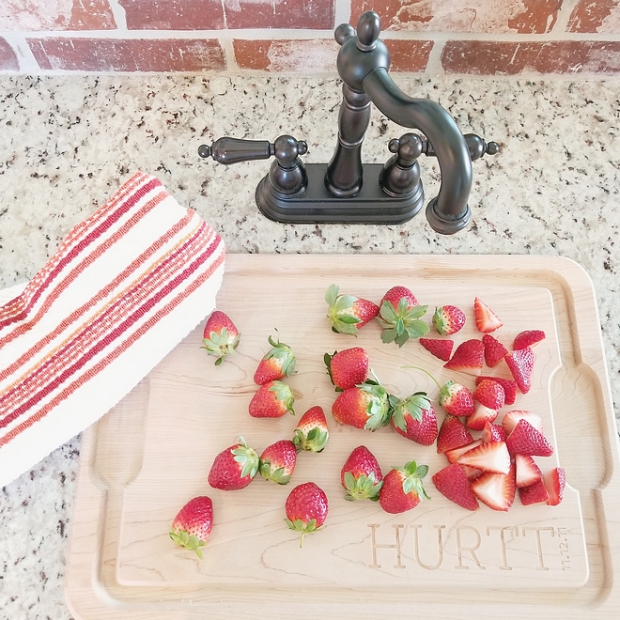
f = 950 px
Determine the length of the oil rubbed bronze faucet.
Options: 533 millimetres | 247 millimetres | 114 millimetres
247 millimetres

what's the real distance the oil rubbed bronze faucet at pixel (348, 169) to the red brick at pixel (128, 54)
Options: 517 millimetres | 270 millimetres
270 millimetres

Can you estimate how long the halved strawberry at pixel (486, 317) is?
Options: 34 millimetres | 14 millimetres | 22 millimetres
34 millimetres

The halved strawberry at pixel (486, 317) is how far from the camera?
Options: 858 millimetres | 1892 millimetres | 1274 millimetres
858 millimetres

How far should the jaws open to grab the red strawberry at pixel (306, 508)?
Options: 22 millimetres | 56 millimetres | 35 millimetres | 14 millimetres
35 millimetres

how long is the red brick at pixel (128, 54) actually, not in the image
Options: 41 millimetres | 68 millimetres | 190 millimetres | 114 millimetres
190 millimetres

